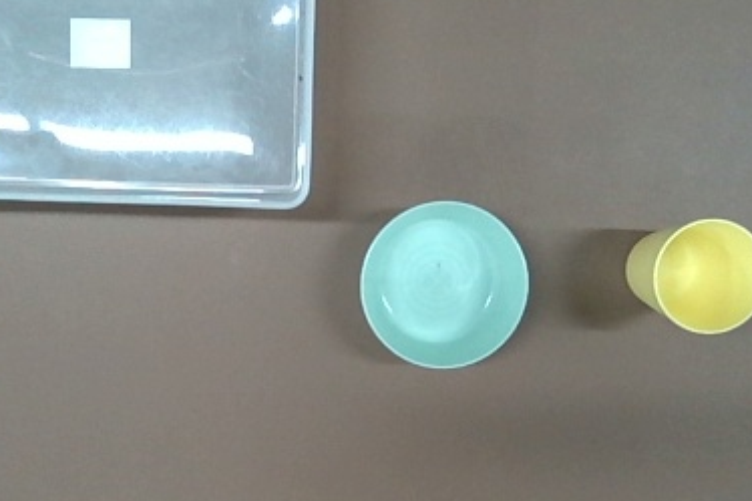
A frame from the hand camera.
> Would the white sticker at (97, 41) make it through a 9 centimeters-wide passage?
Yes.
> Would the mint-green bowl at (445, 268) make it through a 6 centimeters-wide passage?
No.
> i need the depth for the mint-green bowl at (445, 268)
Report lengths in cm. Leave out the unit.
59.7
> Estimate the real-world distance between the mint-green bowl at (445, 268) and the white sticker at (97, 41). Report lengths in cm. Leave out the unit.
31.1
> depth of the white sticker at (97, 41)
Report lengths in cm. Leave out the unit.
57.8
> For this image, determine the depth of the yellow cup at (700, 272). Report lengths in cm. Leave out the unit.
57.0
